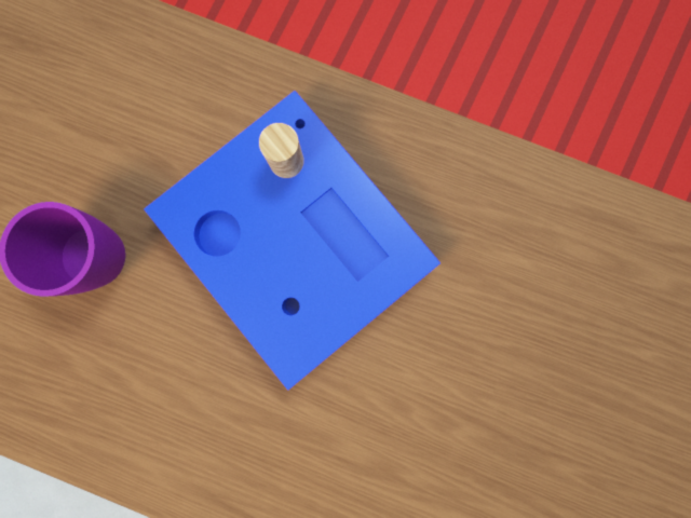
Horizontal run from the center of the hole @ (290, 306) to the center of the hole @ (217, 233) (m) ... 0.06
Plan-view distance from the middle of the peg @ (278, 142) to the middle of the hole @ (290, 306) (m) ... 0.09
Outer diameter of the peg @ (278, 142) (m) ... 0.02
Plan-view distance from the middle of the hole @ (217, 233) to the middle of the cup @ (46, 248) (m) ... 0.09
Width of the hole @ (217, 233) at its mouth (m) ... 0.03
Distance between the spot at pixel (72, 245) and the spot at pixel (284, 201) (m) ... 0.14
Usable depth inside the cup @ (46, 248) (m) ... 0.04
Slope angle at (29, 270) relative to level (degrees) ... 86
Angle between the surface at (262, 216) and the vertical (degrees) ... 90
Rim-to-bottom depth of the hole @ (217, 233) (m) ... 0.01
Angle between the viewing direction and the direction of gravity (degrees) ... 5
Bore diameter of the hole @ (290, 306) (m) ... 0.01
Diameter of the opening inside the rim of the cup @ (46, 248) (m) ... 0.05
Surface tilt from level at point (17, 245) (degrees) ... 88
